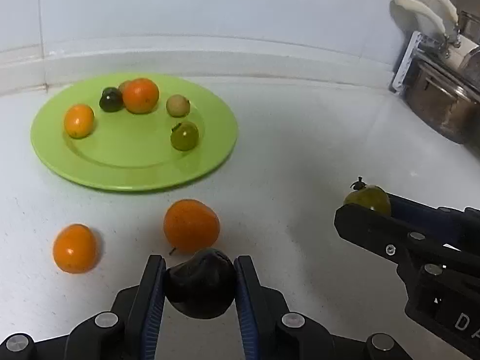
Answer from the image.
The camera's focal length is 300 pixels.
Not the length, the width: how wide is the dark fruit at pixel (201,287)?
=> 1.0 in.
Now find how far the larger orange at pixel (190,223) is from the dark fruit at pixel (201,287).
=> 3.9 in.
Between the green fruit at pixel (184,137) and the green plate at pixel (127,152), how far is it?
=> 2.2 in.
